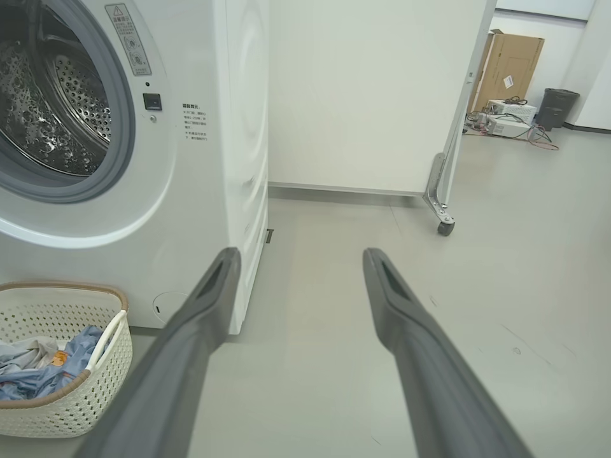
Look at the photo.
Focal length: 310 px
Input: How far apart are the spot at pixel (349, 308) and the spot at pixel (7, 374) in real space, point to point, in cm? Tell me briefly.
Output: About 65.0 centimeters apart.
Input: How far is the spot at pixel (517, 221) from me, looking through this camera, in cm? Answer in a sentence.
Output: That's 118.1 centimeters.
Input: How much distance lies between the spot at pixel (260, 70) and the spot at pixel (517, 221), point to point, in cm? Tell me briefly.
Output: approx 105.9 centimeters
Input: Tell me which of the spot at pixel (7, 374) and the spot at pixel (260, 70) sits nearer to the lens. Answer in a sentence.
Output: The spot at pixel (7, 374) is closest.
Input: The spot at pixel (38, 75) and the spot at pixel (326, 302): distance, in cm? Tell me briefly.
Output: Somewhere around 82.6 centimeters.
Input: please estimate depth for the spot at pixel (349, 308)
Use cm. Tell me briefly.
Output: Roughly 73.4 centimeters from the viewpoint.
